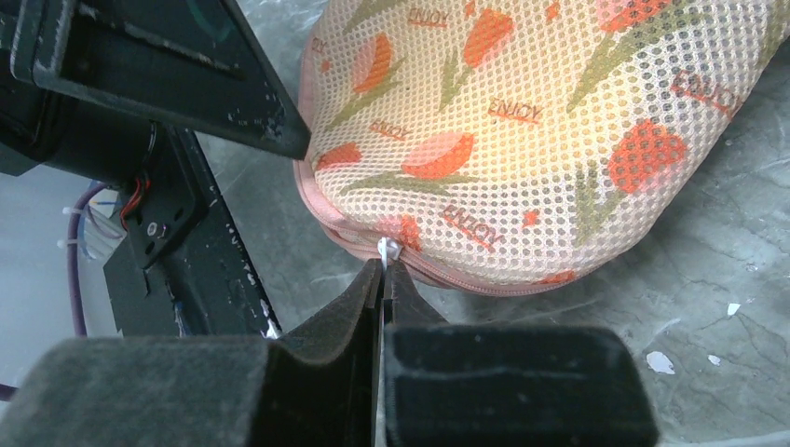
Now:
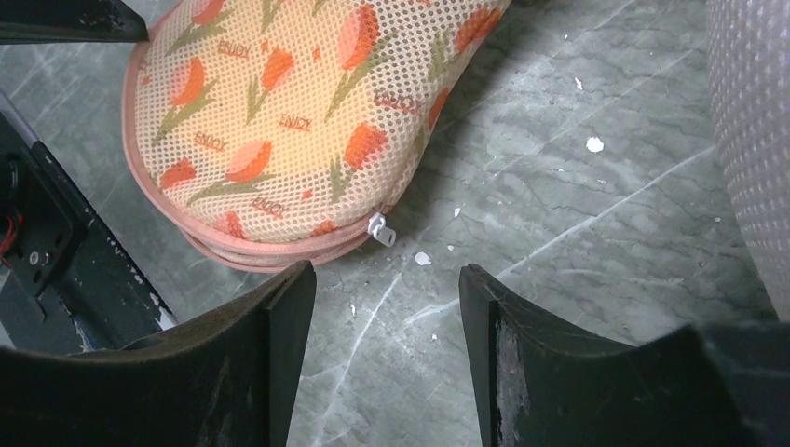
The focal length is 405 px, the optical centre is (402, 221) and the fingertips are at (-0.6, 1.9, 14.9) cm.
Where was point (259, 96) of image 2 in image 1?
[458, 75]
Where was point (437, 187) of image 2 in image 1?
[699, 264]
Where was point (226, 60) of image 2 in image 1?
[417, 33]
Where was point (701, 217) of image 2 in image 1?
out of view
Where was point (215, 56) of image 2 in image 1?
[404, 28]
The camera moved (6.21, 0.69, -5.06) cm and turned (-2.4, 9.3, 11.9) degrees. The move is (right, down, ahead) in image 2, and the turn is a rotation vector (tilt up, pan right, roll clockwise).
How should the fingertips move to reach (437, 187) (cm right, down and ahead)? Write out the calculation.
Same point in image 1: (699, 264)
Lens distortion: small
Without the rotation = (699, 264) rotated by (2.4, -9.3, -11.9) degrees = (609, 194)
Shift in x = 609 - 437 = 172 px
Pixels from centre = 609 - 402 = 207 px
Depth = (focal length * move right - pixels from centre * move ahead) / shift = (405 * 6.21 - 207 * (-5.06)) / 172 = (2515.05 - (-1047.42)) / 172 = 3562.47 / 172 = 20.7 cm
Right of the camera = (x - centre x) * depth / focal length = (437 - 402) * 20.7 / 405 = 1.8 cm
Down from the camera = (y - centre y) * depth / focal length = (187 - 221) * 20.7 / 405 = -1.7 cm
Offset = (right, down, depth) - fingertips = (1.8, -1.7, 20.7) - (-0.6, 1.9, 14.9) = (2.4, -3.6, 5.8) cm
Between the fingers? no
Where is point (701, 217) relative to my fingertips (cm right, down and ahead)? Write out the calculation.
Same point in image 1: out of view, so can't triangulate
Depth ≈ 16.0 cm
Right of the camera ≈ 12.0 cm
Down from the camera ≈ -0.2 cm
Offset = (right, down, depth) - fingertips = (12.0, -0.2, 16.0) - (-0.6, 1.9, 14.9) = (12.6, -2.1, 1.1) cm
Between the fingers? no
